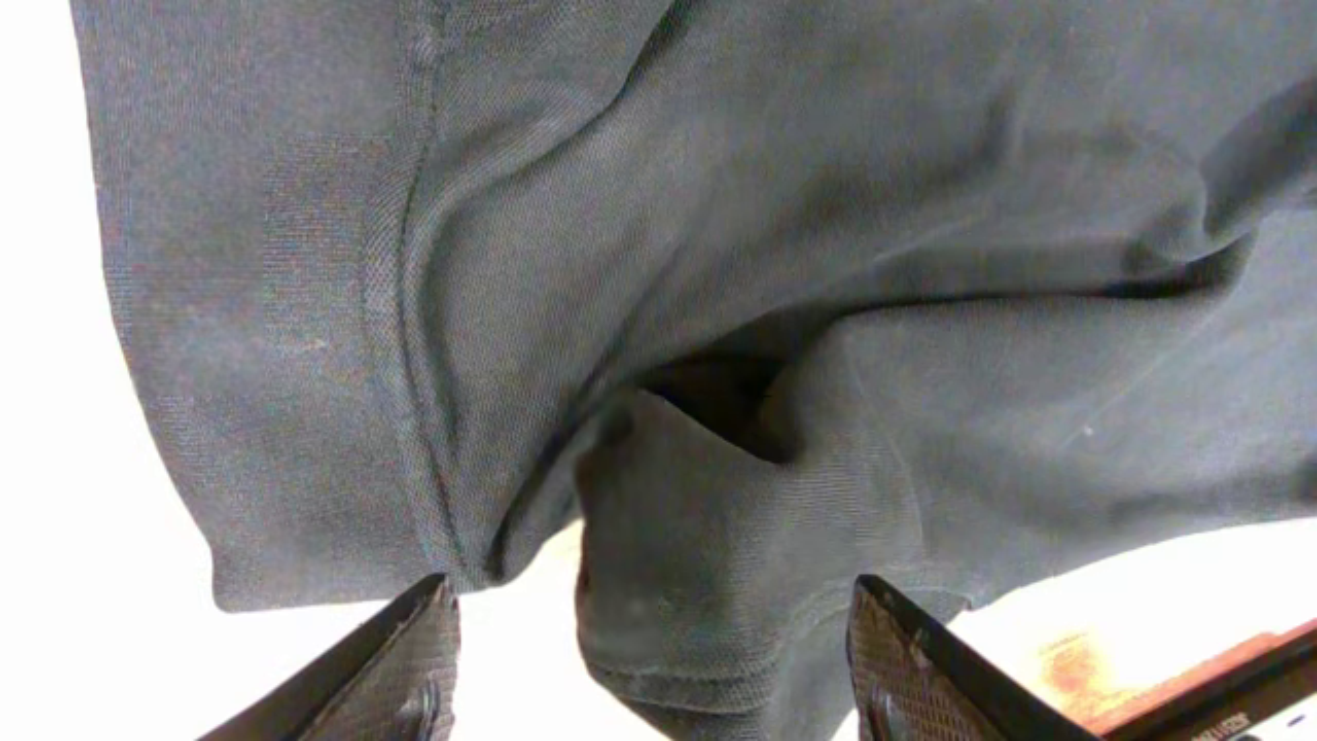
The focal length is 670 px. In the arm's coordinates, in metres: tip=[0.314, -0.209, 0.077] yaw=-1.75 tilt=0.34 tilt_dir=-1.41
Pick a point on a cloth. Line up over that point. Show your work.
Cloth: pixel (807, 287)
Going straight down, the gripper lands at: (549, 394)
Gap right in the image ≈ 0.073 m
Gap up in the image ≈ 0.023 m
Image right, in the arm's axes = (cos(yaw), sin(yaw)) = (cos(-1.75), sin(-1.75)) = (-0.178, -0.984)
Image up, in the arm's axes = (-sin(yaw), cos(yaw)) = (0.984, -0.178)
Move = gap right * image right + gap up * image up = 0.073 * (-0.178, -0.984) + 0.023 * (0.984, -0.178) = (0.010, -0.076) m
Target = tip + move = (0.314, -0.209) + (0.010, -0.076) = (0.324, -0.285) m
Distance to move = sqrt(0.010^2 + (-0.076)^2) = 0.077 m
Lined up already (within 0.02 m)? 0.077 >= 0.02, so no
